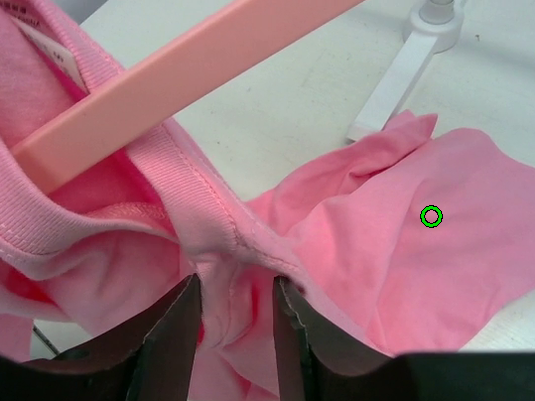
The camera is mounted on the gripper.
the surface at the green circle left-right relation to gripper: right
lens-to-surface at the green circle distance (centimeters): 32
